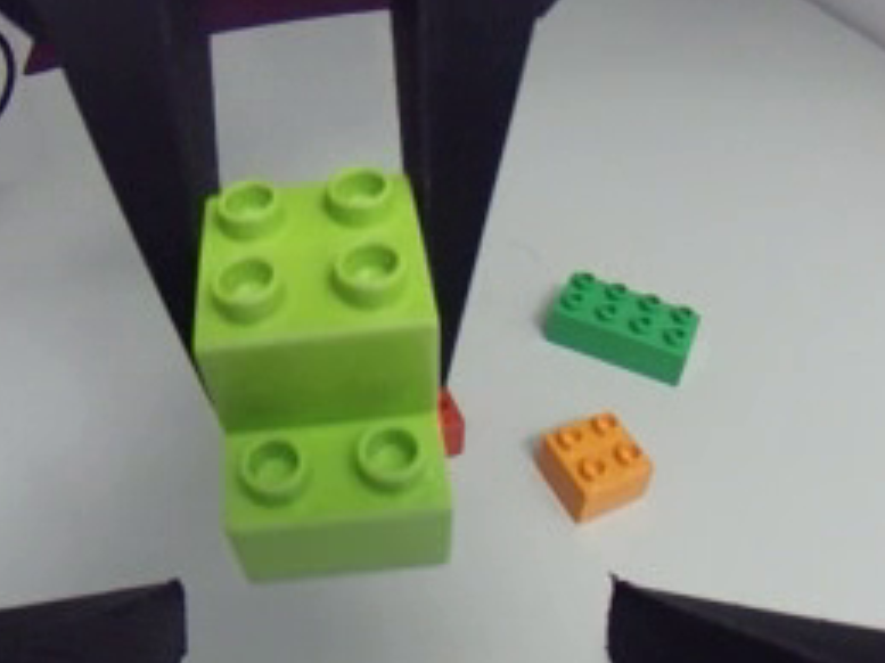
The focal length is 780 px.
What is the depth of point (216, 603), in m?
0.260
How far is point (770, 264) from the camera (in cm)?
39.3
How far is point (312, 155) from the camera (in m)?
0.468
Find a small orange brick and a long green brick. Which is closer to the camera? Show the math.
Small orange brick: at (592, 463), depth ≈ 27.6 cm
Long green brick: at (319, 305), depth ≈ 9.8 cm
Comparison: 9.8 < 27.6
Closer: long green brick
